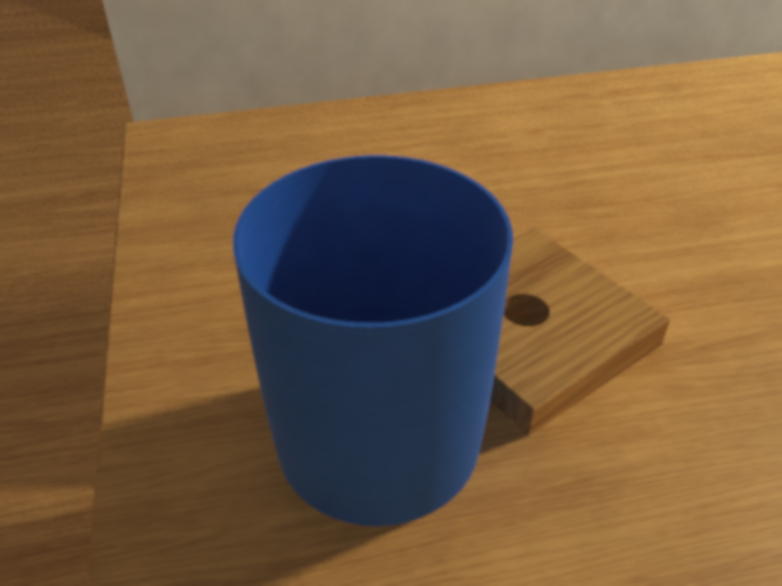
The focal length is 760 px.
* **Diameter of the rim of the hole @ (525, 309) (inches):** 1 inch
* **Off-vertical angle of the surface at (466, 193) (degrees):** 0 degrees
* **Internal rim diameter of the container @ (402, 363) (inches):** 5 inches
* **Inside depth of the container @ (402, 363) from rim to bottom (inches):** 6 inches
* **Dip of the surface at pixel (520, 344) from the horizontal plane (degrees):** 0 degrees
